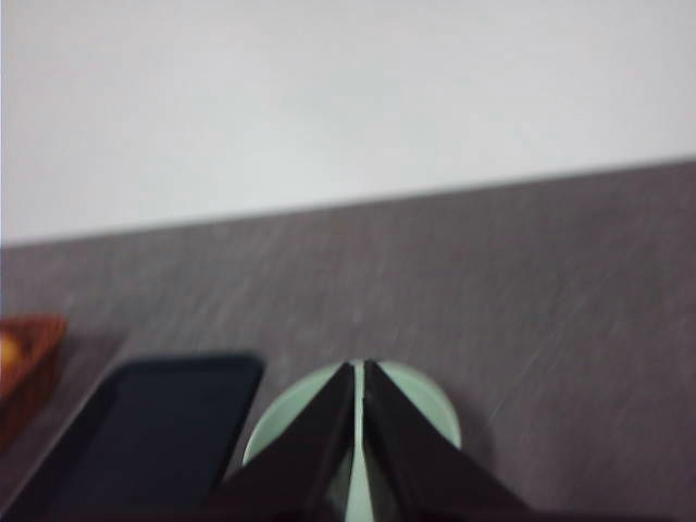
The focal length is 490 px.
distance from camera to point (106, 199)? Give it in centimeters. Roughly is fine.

80 cm

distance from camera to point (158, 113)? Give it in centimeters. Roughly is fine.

71 cm

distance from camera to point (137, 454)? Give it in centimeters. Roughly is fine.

41 cm

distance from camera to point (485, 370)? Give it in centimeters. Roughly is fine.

41 cm

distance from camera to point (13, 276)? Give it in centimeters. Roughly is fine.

76 cm

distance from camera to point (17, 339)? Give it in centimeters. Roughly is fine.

50 cm

